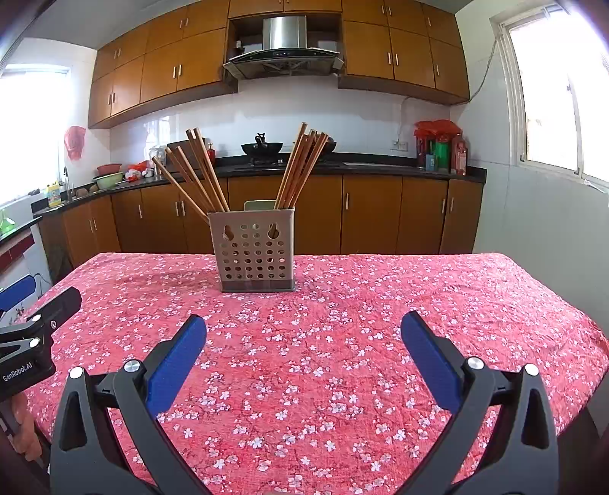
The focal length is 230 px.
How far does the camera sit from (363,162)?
1.945 meters

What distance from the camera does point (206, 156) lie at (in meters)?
0.289

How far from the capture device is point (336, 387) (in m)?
0.216

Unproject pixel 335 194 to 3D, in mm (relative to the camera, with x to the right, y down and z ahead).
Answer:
(206, -344, 1501)

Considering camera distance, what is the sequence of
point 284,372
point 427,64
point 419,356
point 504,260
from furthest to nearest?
point 427,64
point 504,260
point 284,372
point 419,356

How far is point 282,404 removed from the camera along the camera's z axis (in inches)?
7.76

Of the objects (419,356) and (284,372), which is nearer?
(419,356)

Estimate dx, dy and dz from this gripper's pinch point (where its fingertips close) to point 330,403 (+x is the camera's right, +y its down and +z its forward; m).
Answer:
(0.025, 0.119, 0.068)

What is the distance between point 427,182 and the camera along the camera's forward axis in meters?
1.445

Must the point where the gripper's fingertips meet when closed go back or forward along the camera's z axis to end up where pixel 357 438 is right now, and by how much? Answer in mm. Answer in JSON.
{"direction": "forward", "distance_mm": 27}

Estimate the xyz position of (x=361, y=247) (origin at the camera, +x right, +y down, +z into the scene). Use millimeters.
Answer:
(410, 1, 1645)

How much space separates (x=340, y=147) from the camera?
6.269ft

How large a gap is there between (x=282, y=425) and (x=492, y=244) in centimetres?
191.0

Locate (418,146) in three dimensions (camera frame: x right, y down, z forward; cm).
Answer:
(102.8, -91.3, 180.6)

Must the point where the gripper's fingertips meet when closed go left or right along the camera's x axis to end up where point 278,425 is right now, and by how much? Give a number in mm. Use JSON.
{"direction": "left", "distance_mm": 25}

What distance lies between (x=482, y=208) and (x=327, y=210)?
129.5 centimetres

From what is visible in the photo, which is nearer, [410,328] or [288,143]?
[410,328]

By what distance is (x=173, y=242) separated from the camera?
163.4cm

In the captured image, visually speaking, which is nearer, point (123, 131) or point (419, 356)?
point (419, 356)

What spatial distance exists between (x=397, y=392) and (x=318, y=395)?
8.4 cm

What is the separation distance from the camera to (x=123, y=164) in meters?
1.919

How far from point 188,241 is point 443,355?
5.958 feet

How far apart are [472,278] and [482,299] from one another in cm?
8.8

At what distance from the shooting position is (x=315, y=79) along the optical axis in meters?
1.682

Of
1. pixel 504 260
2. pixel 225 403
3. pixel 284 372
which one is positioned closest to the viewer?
pixel 225 403

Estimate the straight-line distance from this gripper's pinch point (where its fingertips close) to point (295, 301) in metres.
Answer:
0.244

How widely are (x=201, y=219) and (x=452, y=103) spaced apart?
7.944 ft
